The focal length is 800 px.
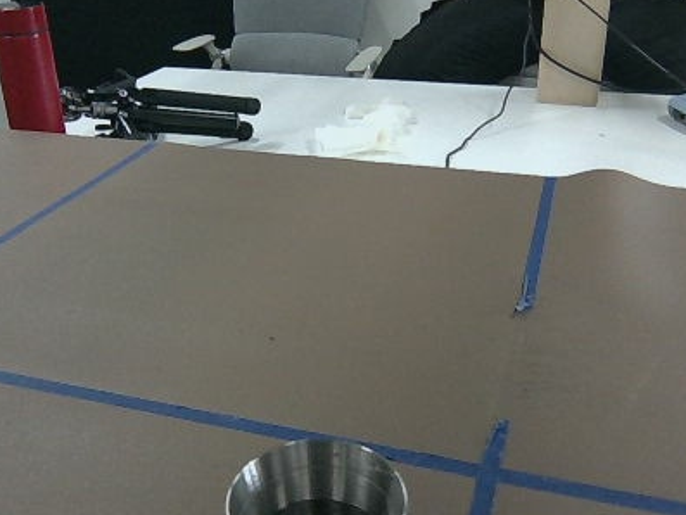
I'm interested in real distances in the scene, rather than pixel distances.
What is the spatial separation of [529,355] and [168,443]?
0.213m

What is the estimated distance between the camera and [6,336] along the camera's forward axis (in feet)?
1.641

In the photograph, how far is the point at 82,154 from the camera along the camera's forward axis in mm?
800

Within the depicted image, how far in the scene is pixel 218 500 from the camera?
1.226 feet

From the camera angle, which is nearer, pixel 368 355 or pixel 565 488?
pixel 565 488

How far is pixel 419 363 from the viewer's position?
47.0cm

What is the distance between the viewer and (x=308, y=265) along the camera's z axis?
22.86 inches

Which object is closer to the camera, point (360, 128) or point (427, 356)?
point (427, 356)

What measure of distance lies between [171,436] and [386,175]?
388 mm

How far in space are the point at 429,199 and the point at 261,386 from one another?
0.946 feet

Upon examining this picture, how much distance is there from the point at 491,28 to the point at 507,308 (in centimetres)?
108.0

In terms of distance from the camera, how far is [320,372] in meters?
0.463

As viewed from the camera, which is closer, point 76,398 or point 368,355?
point 76,398

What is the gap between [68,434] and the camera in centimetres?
41.6

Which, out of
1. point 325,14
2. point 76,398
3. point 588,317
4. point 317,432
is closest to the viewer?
point 317,432

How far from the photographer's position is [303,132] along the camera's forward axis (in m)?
1.182

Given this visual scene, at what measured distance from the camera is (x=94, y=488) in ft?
1.251

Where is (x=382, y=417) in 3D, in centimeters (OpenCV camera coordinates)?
(2.1, 8.4, 42.5)

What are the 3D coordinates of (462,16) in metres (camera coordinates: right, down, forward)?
(0.225, -0.456, 1.517)

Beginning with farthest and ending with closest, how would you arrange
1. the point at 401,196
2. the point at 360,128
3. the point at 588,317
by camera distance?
the point at 360,128 > the point at 401,196 > the point at 588,317

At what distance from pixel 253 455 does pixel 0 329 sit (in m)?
0.212

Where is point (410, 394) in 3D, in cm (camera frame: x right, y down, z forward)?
(3.7, 7.5, 44.3)

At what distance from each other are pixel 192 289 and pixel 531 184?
325mm
